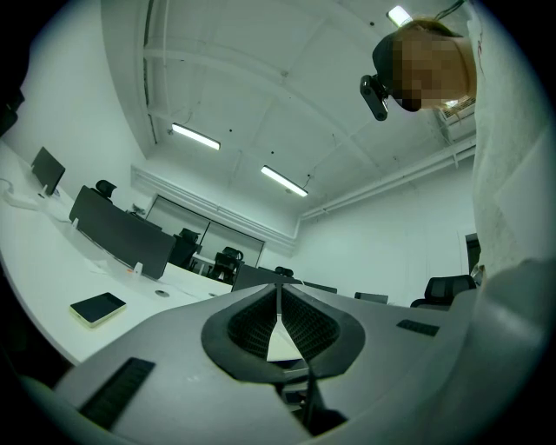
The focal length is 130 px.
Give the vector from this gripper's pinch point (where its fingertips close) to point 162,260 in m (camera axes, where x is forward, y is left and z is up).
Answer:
(0.415, 0.584, -0.146)

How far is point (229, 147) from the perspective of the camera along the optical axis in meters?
2.887

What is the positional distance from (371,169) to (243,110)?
9.256 ft

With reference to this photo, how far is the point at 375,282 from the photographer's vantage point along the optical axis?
1.773 m

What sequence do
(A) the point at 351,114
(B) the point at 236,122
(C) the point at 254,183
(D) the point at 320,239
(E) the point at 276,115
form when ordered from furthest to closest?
(C) the point at 254,183, (D) the point at 320,239, (B) the point at 236,122, (E) the point at 276,115, (A) the point at 351,114

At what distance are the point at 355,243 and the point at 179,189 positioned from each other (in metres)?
4.283

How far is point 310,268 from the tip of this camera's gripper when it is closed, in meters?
3.472

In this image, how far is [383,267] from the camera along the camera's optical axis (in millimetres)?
1776

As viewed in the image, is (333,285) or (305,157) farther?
(305,157)

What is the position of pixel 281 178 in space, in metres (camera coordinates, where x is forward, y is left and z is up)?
(2.710, -0.106, 0.903)

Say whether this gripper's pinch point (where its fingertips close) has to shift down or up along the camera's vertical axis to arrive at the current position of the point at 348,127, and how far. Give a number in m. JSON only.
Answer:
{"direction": "up", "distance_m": 1.697}

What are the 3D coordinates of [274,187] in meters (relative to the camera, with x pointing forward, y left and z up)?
(3.824, 0.085, 1.004)

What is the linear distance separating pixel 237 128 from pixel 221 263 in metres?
2.967

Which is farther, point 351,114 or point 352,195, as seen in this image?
point 352,195

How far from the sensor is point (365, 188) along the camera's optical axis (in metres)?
2.400

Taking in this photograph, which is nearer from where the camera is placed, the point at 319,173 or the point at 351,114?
the point at 351,114

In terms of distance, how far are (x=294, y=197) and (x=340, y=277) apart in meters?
2.578

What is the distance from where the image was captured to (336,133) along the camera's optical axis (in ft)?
6.261

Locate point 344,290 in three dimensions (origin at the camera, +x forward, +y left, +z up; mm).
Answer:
(2201, -1307, -1355)

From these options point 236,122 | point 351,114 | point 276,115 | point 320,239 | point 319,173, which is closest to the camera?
point 351,114

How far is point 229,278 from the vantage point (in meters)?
2.553

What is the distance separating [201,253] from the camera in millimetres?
3333

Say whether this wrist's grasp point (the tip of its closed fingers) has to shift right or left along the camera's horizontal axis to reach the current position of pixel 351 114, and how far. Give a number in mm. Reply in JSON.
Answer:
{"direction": "right", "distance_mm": 1219}

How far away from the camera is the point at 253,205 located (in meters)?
3.802

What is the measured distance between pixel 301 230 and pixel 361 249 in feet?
7.223

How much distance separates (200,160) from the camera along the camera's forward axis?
11.064 feet

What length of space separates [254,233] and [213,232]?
1.213 metres
